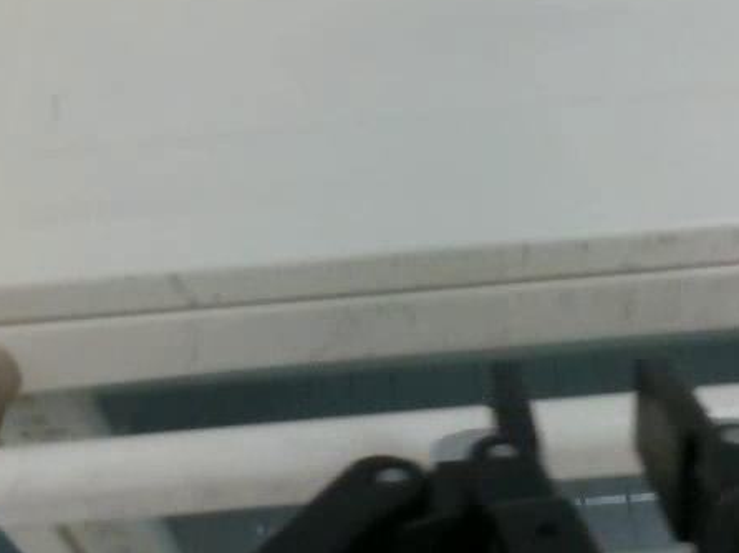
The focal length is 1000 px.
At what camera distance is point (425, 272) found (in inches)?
10.65

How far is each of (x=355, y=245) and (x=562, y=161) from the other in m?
0.064

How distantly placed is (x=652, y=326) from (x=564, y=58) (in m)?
0.088

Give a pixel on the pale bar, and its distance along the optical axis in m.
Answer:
(264,467), 0.255 m

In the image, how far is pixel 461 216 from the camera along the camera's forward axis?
0.272 m

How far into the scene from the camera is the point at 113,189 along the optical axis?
294mm

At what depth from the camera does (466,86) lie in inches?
12.00

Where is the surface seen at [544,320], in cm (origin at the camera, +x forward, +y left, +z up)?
(28.1, -5.0, -1.2)

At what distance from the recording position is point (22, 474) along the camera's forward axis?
261mm

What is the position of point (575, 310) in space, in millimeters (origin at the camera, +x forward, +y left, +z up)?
(278, -58, -10)

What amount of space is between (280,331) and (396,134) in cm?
6.7

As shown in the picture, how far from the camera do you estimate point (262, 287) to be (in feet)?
0.901

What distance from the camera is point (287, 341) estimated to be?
287mm

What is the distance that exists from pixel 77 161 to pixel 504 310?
13.4 cm

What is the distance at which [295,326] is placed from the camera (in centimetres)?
28.3
